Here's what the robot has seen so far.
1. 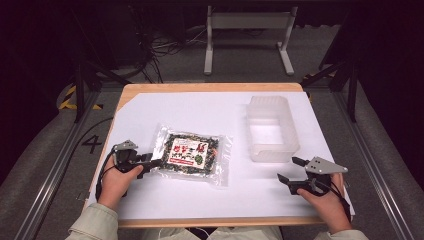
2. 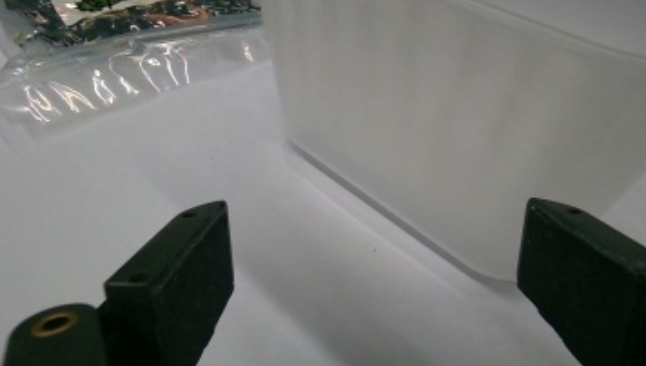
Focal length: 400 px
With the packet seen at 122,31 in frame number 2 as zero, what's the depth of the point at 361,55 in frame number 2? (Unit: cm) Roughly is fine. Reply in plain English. Looks like -13 centimeters.
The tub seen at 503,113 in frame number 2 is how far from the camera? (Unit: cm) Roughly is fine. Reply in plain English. It's roughly 9 centimeters from the lens.
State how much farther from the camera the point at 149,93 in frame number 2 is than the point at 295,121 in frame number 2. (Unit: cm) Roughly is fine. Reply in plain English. The point at 149,93 in frame number 2 is farther by 5 centimeters.
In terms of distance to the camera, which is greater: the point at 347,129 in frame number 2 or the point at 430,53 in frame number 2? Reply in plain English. I think the point at 347,129 in frame number 2.
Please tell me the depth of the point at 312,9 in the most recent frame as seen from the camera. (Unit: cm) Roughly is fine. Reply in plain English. It's roughly 12 centimeters from the lens.
